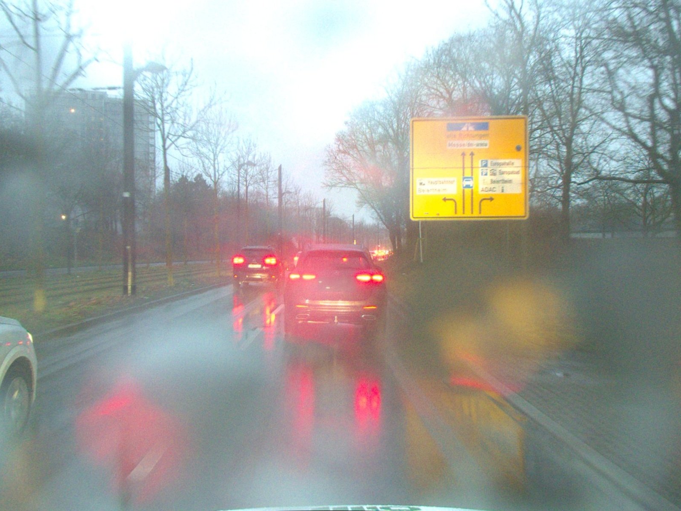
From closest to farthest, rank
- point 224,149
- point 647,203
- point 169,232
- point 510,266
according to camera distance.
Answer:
point 647,203, point 169,232, point 510,266, point 224,149

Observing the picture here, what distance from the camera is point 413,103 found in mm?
20683

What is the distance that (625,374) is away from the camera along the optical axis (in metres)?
8.54

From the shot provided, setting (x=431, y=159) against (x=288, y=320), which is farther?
(x=431, y=159)

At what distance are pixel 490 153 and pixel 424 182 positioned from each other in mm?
2109

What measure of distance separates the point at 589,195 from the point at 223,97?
12893 millimetres

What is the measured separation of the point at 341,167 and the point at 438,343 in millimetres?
10491

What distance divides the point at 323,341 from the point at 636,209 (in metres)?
12.3

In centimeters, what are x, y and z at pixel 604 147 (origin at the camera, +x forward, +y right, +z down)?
(1989, 760, -298)

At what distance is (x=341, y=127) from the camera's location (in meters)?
20.9

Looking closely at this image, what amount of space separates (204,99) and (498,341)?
16.5 metres

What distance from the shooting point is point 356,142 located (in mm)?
20943

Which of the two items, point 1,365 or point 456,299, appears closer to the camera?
point 1,365

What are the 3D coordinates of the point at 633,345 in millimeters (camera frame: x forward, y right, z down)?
(10091, 4263, 1256)

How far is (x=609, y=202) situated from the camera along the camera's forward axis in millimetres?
19956

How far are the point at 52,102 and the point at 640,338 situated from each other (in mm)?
11630

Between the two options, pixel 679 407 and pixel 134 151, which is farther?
pixel 134 151

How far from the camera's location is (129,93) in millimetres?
19163

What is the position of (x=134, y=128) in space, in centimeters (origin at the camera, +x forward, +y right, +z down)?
(1918, -579, -339)

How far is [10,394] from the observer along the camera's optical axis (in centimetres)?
454

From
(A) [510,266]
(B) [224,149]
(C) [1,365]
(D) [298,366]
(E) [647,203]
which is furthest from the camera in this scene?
(B) [224,149]

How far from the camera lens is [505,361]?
32.0ft

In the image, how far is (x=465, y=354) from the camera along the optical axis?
10.4 metres
